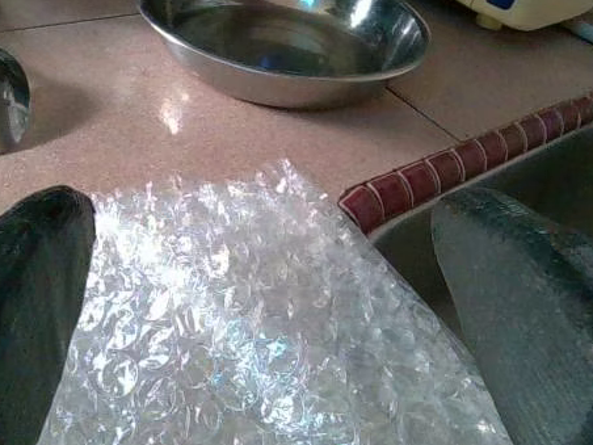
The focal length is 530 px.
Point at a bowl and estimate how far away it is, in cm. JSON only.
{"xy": [305, 34], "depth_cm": 33.3}
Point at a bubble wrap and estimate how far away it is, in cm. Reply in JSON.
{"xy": [255, 361], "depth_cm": 13.1}
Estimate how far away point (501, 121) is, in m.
0.292
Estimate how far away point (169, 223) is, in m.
0.162
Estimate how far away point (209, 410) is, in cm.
12.4
